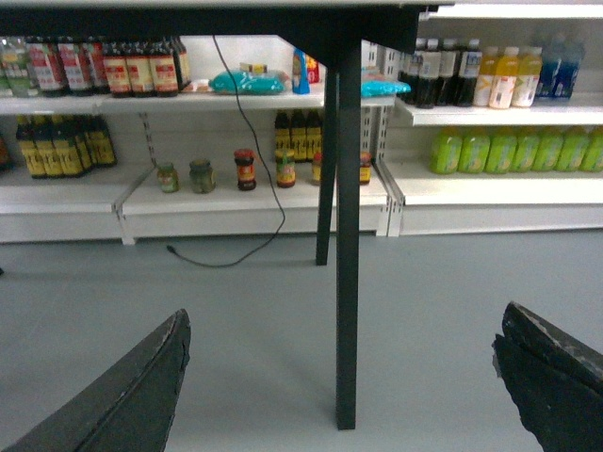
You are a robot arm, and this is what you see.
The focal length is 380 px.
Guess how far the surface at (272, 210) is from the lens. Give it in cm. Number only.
133.8
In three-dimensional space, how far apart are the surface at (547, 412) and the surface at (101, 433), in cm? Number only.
8.9
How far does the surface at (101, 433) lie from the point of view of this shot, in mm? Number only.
63
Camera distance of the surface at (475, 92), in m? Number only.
1.329
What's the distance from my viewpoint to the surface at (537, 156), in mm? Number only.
1496
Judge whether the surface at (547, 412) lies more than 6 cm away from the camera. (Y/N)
Y
